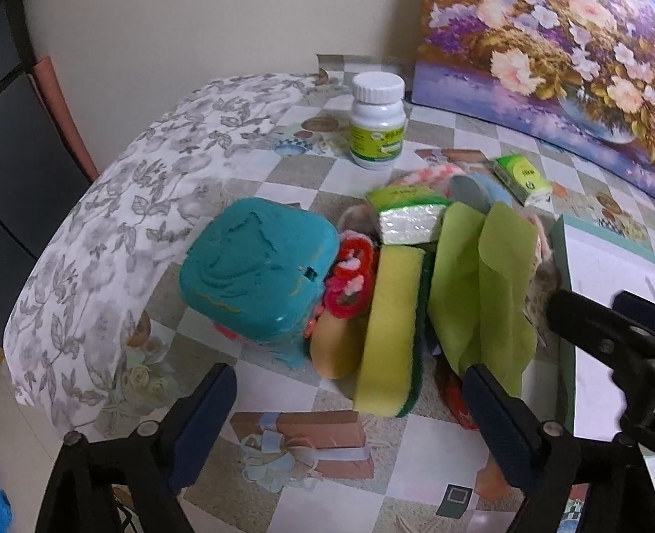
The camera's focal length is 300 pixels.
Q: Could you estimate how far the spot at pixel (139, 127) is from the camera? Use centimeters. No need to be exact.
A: About 78 centimeters.
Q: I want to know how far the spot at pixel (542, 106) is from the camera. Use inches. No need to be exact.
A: Around 13 inches.
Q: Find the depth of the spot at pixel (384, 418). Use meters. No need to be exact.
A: The spot at pixel (384, 418) sits about 0.18 meters away.
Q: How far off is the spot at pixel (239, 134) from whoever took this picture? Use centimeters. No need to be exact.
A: The spot at pixel (239, 134) sits about 40 centimeters away.
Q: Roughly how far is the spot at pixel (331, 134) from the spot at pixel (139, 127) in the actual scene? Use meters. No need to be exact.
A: Estimated: 0.82 meters.
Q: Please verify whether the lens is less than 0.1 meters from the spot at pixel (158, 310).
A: nope
